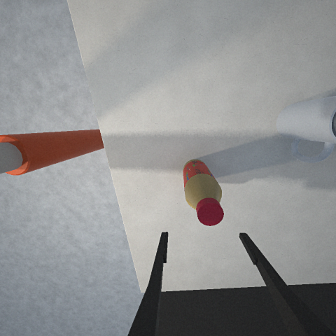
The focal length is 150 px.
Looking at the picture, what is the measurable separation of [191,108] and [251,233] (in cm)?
32.6

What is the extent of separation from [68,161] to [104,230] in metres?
0.614

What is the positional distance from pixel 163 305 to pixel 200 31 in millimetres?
789

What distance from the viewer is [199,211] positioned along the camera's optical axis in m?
0.174

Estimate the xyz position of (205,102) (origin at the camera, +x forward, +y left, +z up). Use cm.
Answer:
(30.0, -7.4, 12.7)

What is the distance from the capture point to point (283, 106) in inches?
11.49

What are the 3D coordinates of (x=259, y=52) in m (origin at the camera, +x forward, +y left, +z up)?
(0.271, -0.164, 0.206)

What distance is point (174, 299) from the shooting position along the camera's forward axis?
0.565 metres

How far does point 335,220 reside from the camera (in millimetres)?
348

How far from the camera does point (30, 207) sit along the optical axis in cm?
125.7

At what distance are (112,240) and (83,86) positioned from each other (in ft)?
3.825

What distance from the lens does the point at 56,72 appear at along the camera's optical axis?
3.174ft

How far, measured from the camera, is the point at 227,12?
259mm

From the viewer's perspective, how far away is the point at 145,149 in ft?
1.094

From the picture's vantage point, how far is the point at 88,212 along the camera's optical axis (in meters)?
1.233

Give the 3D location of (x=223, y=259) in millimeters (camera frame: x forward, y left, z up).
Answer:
(400, -147, -240)

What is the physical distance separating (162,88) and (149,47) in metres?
0.072

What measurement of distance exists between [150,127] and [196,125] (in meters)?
0.096
